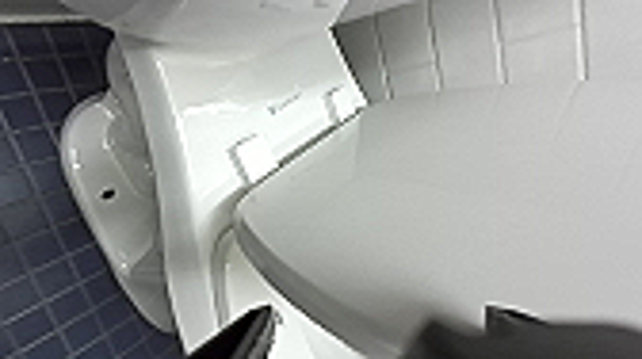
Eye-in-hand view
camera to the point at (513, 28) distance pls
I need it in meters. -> 0.416 m
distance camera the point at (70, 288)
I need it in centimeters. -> 56.6 cm
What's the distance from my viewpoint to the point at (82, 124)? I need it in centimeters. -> 57.1 cm
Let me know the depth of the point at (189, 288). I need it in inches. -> 11.3 in
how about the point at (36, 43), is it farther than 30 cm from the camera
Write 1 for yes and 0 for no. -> 1
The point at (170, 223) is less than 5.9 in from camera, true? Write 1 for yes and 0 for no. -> 0
